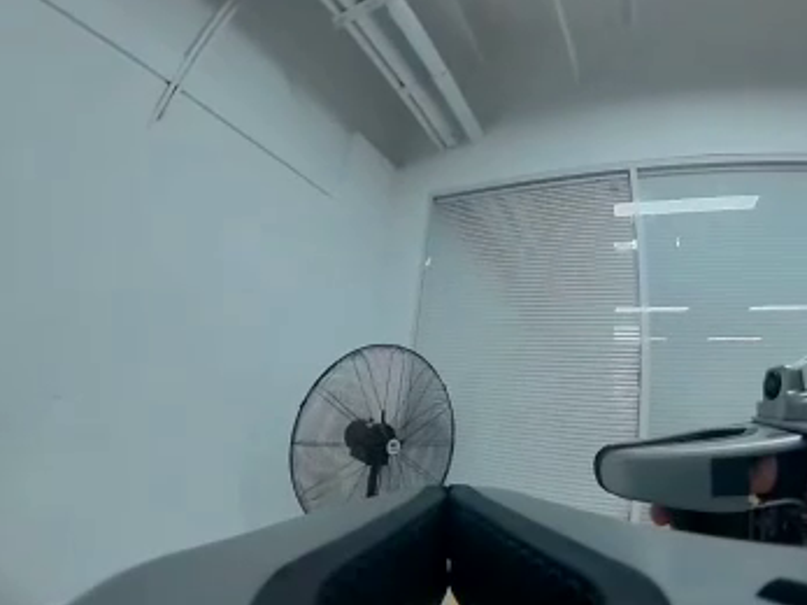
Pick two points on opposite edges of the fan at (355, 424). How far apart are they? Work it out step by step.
True size ≈ 64.8 cm
Opposite edges: (292, 438), (449, 405)
Size in pixels = √((449 − 292)² + (438 − 405)²) = 160 px
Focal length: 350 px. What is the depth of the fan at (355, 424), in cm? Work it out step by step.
Distance = focal length × true size / size in pixels = 350 × 64.8 / 160 = 141.8 cm
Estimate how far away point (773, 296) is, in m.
1.20
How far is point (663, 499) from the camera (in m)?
0.14
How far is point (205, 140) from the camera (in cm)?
112.0
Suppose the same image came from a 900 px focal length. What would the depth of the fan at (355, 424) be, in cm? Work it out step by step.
Distance = focal length × true size / size in pixels = 900 × 64.8 / 160 = 364.5 cm
